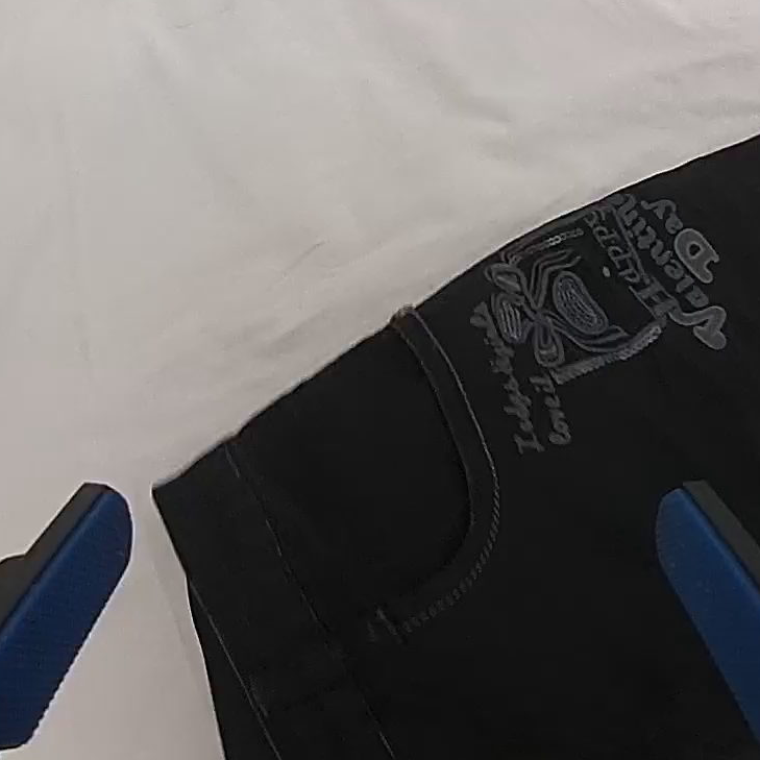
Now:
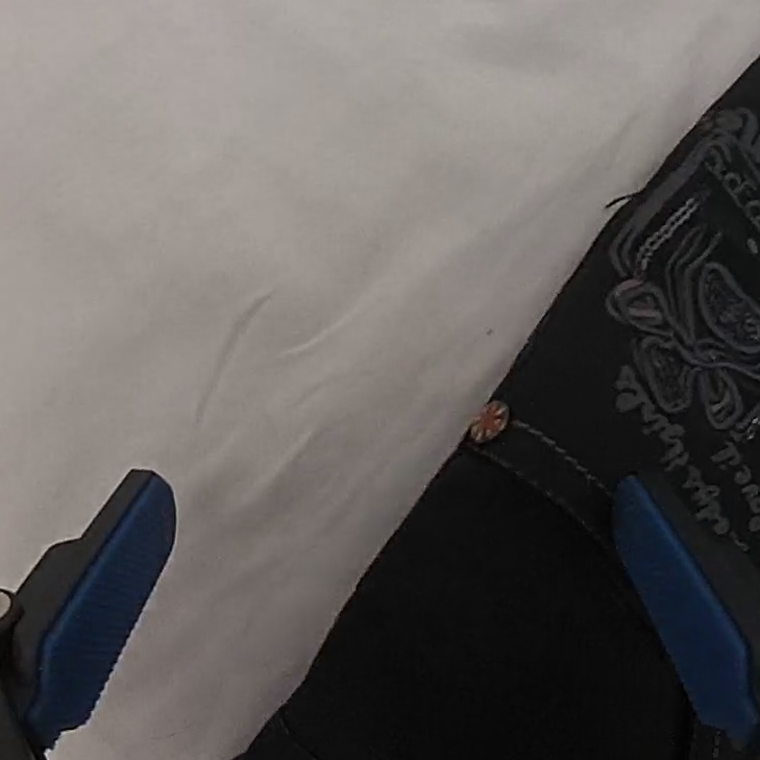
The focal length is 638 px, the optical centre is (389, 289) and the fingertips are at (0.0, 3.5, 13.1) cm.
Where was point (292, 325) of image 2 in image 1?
[333, 258]
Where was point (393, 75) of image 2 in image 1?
[431, 152]
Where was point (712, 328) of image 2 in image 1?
[556, 307]
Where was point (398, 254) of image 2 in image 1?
[400, 236]
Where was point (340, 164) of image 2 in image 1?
[386, 188]
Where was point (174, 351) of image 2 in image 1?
[269, 257]
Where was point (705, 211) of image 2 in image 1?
[573, 242]
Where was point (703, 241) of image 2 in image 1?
[566, 258]
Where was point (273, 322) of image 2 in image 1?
[325, 254]
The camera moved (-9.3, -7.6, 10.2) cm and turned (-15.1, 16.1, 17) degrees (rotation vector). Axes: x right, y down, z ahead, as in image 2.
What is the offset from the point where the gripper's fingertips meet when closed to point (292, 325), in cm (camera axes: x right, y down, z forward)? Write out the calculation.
Same point in image 1: (333, 258)
Lens distortion: small
Without the rotation = (333, 258) rotated by (15.1, -16.1, -17) degrees = (102, 125)
Disparity in y = 125 - 325 = -200 px
Pixels from centre = 125 - 289 = -164 px
Depth = (focal length × move down - pixels from centre × move ahead) / disparity = (638 × (-7.6) - (-164) × 10.2) / (-200) = (-4848.8 - (-1672.8)) / (-200) = -3176 / (-200) = 15.9 cm
Right of the camera = (x - centre x) × depth / focal length = (292 - 389) × 15.9 / 638 = -2.4 cm
Down from the camera = (y - centre y) × depth / focal length = (325 - 289) × 15.9 / 638 = 0.9 cm
From the fingertips = (right, down, depth) - fingertips = (-2.4, 0.9, 15.9) - (0.0, 3.5, 13.1) = (-2.4, -2.6, 2.8) cm
Would the fingertips close on that exact spot? no
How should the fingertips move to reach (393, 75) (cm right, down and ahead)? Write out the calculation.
Same point in image 1: (431, 152)
Lens distortion: small
Without the rotation = (431, 152) rotated by (15.1, -16.1, -17) degrees = (170, -24)
Disparity in x = 170 - 393 = -223 px
Pixels from centre = 170 - 389 = -219 px
Depth = (focal length × move right - pixels from centre × move ahead) / disparity = (638 × (-9.3) - (-219) × 10.2) / (-223) = (-5933.4 - (-2233.8)) / (-223) = -3699.6 / (-223) = 16.6 cm
Right of the camera ≈ 0.1 cm
Down from the camera ≈ -5.8 cm
From the fingertips = (right, down, depth) - fingertips = (0.1, -5.8, 16.6) - (0.0, 3.5, 13.1) = (0.1, -9.3, 3.5) cm
Would the fingertips close on that exact spot? no
